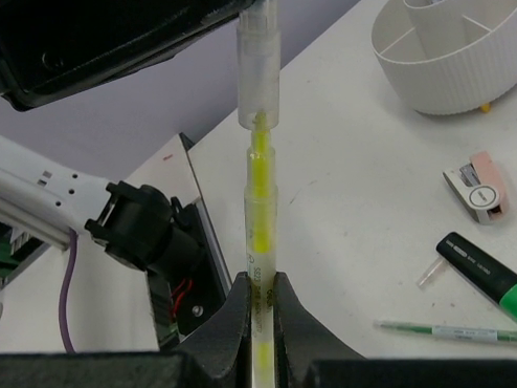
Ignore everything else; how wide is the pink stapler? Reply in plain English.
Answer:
Measured across, the pink stapler comes to 3.7cm.
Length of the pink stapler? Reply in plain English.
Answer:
The maximum extent of the pink stapler is roughly 5.6cm.
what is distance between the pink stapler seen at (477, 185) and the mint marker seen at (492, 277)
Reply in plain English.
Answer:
As the crow flies, the pink stapler seen at (477, 185) to the mint marker seen at (492, 277) is 8.7cm.
